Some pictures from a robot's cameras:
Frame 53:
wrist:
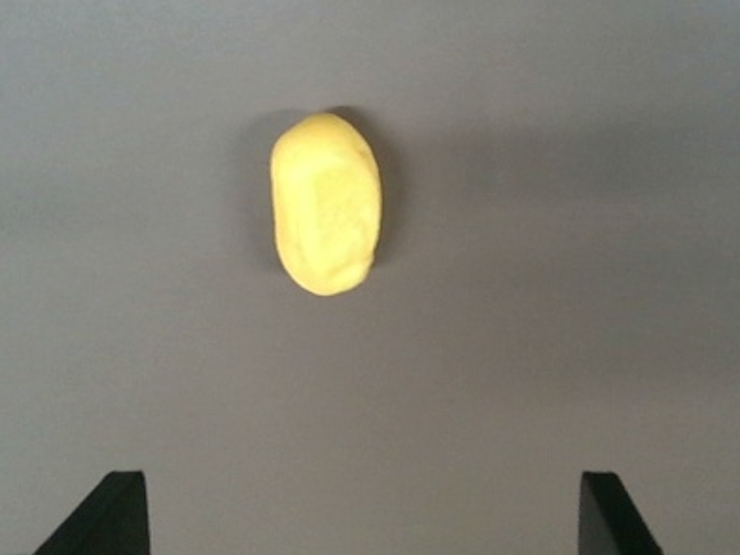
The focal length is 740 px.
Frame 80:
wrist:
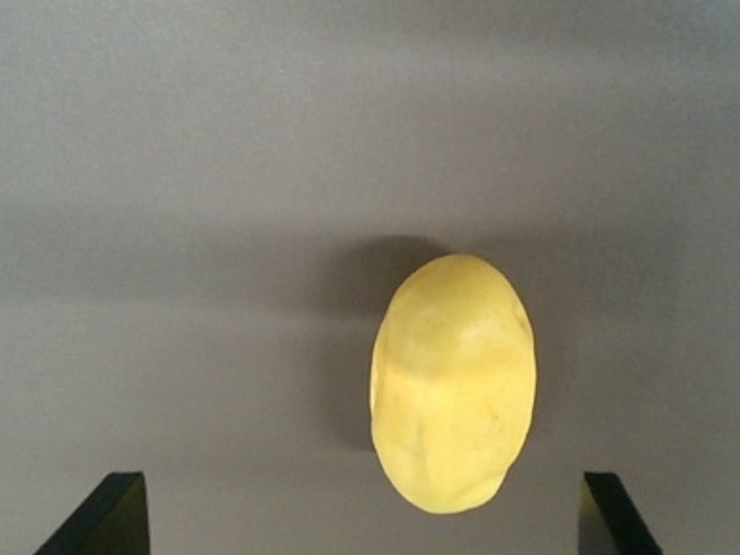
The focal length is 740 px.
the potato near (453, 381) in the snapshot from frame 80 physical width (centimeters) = 5.1
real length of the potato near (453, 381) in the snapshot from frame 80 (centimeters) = 8.3
